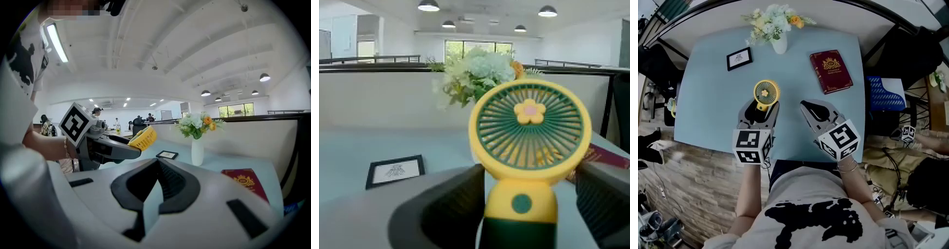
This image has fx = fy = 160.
| the point at (386, 19) distance to camera | 400.4 centimetres |
| the fan at (529, 130) distance to camera | 10.9 centimetres |
| the point at (465, 107) distance to camera | 69.5 centimetres |
